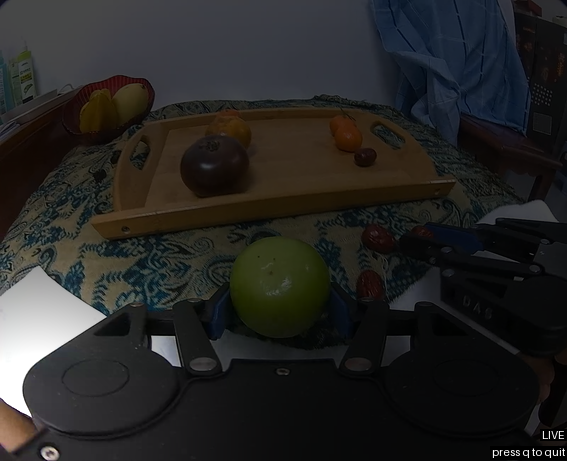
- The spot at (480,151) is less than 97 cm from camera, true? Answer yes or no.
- Yes.
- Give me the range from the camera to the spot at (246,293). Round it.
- About 12 cm.
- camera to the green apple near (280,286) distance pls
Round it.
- About 12 cm.
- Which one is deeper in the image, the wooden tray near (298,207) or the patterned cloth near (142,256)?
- The wooden tray.
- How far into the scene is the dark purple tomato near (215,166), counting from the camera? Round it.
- About 22 cm.
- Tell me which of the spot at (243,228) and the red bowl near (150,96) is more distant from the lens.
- The red bowl near (150,96).
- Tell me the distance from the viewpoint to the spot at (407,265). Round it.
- About 21 cm.
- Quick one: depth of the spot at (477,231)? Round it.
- About 16 cm.
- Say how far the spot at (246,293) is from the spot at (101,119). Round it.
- About 47 cm.
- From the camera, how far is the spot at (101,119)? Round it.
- About 38 cm.
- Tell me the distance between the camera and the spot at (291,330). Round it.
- About 12 cm.
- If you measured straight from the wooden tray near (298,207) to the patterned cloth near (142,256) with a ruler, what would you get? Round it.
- About 14 cm.
